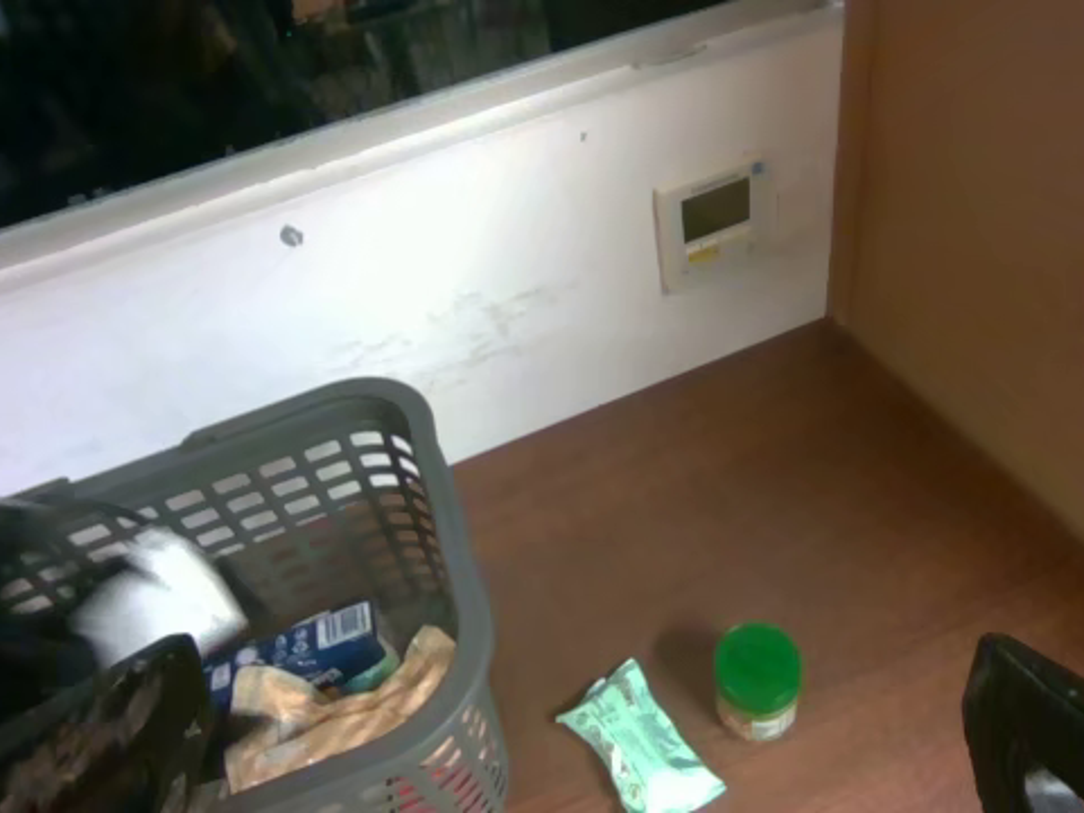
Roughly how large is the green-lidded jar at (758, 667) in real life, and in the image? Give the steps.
Actual span ≈ 9.2 cm
Edge pixels: (758, 624), (758, 739)
Span in pixels = 739 − 624 = 115 px
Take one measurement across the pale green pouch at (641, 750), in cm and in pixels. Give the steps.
Actual span ≈ 6.6 cm
Edge pixels: (610, 773), (674, 727)
Span in pixels = √((674 − 610)² + (773 − 727)²) = 79 px
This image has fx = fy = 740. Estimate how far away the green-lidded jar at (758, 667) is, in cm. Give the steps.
Depth = focal length × actual span ÷ span in pixels = 740 × 9.2 ÷ 115 = 59.2 cm
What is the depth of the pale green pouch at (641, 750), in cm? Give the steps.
Depth = focal length × actual span ÷ span in pixels = 740 × 6.6 ÷ 79 = 61.8 cm
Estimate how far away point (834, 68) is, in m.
0.730
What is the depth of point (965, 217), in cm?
68.3
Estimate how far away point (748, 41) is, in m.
0.680
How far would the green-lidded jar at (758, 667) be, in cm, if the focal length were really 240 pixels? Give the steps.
Depth = focal length × actual span ÷ span in pixels = 240 × 9.2 ÷ 115 = 19.2 cm
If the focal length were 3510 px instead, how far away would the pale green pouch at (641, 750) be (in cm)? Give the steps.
Depth = focal length × actual span ÷ span in pixels = 3510 × 6.6 ÷ 79 = 293.2 cm
